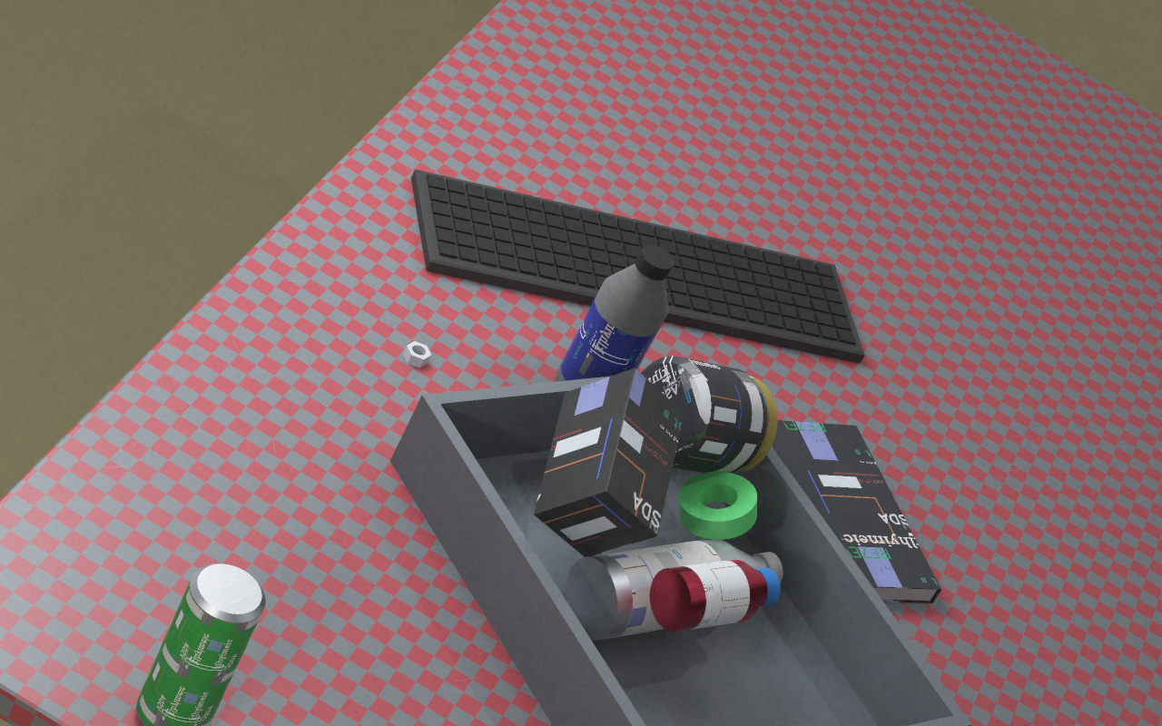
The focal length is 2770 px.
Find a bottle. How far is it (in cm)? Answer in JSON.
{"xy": [621, 319], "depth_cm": 231.1}
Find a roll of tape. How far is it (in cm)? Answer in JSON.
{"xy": [717, 492], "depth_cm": 224.4}
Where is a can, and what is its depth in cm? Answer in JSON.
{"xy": [201, 647], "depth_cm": 185.4}
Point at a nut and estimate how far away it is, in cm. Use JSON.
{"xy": [417, 354], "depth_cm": 232.3}
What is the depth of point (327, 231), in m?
2.418
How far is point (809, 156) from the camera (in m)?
2.828
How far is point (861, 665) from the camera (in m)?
2.226
